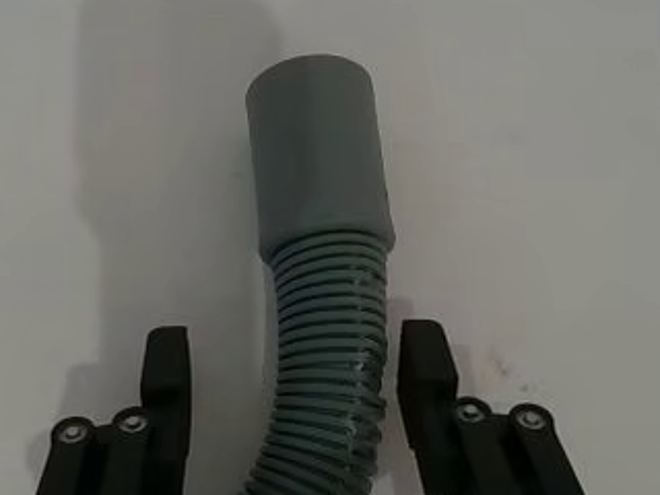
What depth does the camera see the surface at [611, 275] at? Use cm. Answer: Its depth is about 17.4 cm.
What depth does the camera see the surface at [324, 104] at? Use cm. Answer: Its depth is about 15.3 cm.
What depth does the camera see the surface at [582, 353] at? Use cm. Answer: Its depth is about 16.8 cm.
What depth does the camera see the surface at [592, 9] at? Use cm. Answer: Its depth is about 19.2 cm.
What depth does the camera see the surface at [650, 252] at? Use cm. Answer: Its depth is about 17.7 cm.
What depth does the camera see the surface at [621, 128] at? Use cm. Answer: Its depth is about 18.4 cm.
